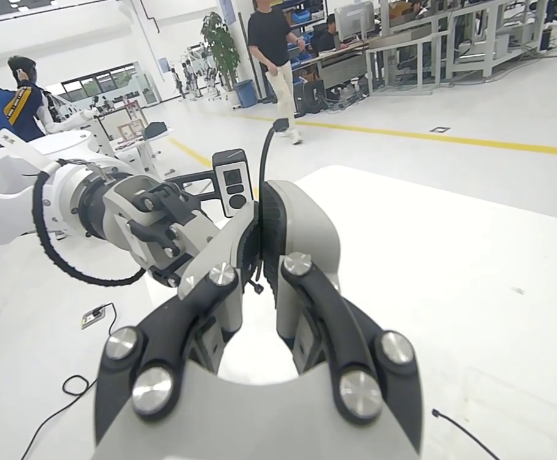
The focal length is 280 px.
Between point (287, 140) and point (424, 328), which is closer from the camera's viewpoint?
point (424, 328)

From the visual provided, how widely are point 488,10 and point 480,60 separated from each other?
49.7cm

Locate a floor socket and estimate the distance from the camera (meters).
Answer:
(94, 317), 1.538 meters

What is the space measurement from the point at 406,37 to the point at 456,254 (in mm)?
3952

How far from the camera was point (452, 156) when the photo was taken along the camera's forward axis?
208.6 cm

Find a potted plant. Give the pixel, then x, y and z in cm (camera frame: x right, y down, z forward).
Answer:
[218,50], at (-112.7, -336.4, 462.7)

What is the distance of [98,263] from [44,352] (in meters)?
0.71

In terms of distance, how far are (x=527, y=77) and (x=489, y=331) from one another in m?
3.90

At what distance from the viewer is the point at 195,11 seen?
5.18 meters

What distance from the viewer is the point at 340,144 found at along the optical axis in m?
2.80

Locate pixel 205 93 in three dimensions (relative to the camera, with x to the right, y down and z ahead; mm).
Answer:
(-1655, -3088, 5693)

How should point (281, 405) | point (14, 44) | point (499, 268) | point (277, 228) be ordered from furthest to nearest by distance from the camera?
point (14, 44), point (499, 268), point (277, 228), point (281, 405)

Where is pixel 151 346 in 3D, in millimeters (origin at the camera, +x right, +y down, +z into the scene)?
(-32, 29, 70)

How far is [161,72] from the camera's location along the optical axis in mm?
5455

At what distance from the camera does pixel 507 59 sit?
3.42m

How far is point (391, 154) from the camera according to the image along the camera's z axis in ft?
7.71

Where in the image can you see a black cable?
(28, 447)

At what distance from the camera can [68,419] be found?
1.10 metres

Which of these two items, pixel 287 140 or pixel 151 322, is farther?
pixel 287 140

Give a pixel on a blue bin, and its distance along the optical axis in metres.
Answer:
(244, 93), 4.870 metres

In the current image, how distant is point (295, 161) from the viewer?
2.74 metres
